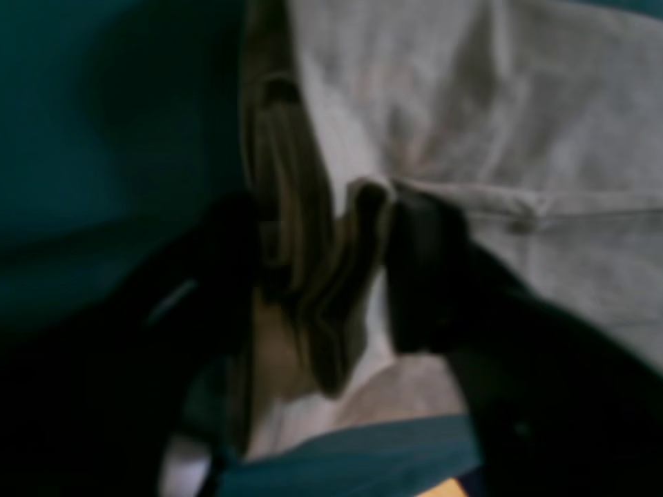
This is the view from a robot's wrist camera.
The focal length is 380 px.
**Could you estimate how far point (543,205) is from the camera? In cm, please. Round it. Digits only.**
13

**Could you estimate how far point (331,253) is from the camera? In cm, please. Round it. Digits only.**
10

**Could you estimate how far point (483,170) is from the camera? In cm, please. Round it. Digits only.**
13

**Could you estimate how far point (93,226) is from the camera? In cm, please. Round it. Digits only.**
10

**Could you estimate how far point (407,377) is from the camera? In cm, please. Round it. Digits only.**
13

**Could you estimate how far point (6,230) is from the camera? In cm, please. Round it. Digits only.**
9

